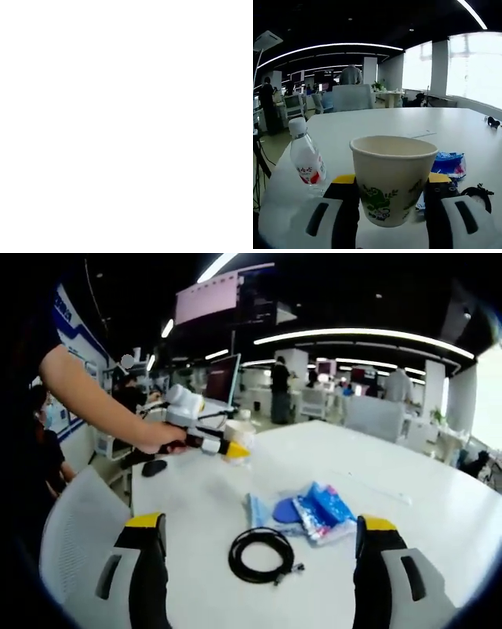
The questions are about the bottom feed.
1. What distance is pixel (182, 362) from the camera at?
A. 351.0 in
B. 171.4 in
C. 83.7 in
B
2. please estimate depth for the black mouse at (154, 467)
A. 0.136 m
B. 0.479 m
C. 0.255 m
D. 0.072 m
B
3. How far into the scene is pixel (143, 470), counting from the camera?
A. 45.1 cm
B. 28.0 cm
A
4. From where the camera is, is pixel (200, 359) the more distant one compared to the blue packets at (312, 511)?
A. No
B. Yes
B
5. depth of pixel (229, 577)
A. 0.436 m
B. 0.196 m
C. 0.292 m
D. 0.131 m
B
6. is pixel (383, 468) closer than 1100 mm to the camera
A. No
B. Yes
B
